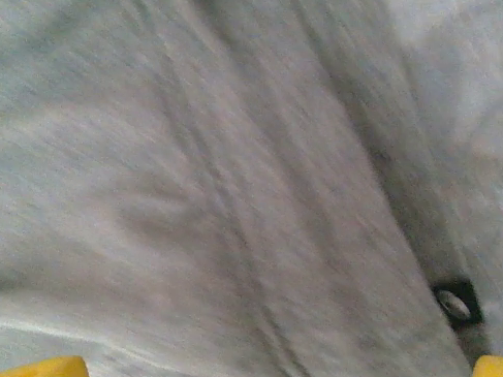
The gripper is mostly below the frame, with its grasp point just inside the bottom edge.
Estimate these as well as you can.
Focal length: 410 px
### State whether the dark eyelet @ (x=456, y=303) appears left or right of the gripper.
Right.

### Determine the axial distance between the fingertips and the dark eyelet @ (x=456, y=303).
56 millimeters.

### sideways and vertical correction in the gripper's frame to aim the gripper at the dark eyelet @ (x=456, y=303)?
Right: 67 millimeters; down: 21 millimeters.

